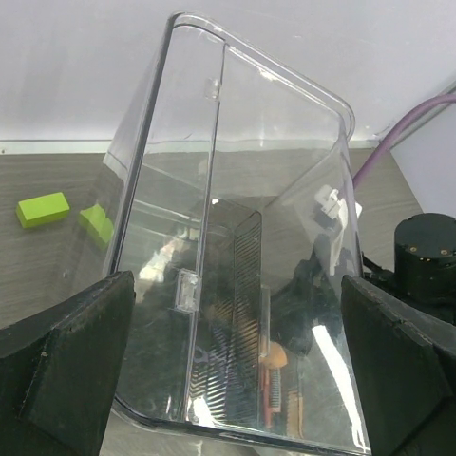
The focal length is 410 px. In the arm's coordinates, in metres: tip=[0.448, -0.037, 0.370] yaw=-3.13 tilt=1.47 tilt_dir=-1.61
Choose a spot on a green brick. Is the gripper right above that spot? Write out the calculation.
Green brick: pixel (39, 211)
Going straight down, the gripper lands at: (192, 314)
Offset right in the image ≈ -0.080 m
Offset up in the image ≈ 0.205 m
Image right, in the arm's axes = (cos(yaw), sin(yaw)) = (cos(-3.13), sin(-3.13)) = (-1.000, -0.012)
Image up, in the arm's axes = (-sin(yaw), cos(yaw)) = (0.012, -1.000)
Move = offset right * image right + offset up * image up = -0.080 * (-1.000, -0.012) + 0.205 * (0.012, -1.000) = (0.082, -0.204) m
Goal = tip + move = (0.448, -0.037) + (0.082, -0.204) = (0.530, -0.241) m
Distance to move = sqrt(0.082^2 + (-0.204)^2) = 0.220 m
Lined up (within 0.02 m)? 0.220 >= 0.02, so no
